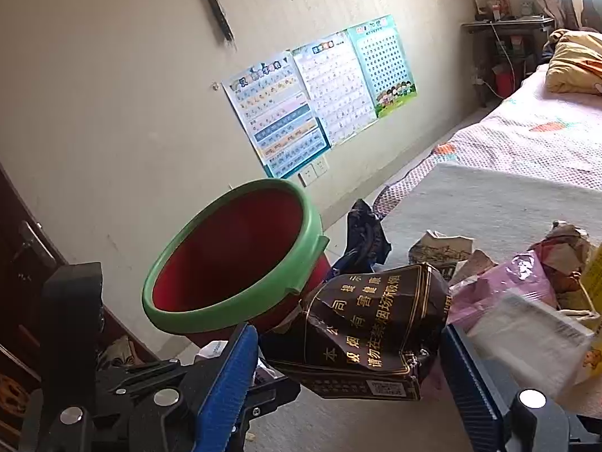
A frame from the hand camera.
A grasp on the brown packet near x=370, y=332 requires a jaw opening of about five centimetres.
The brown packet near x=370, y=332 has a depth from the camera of eleven centimetres.
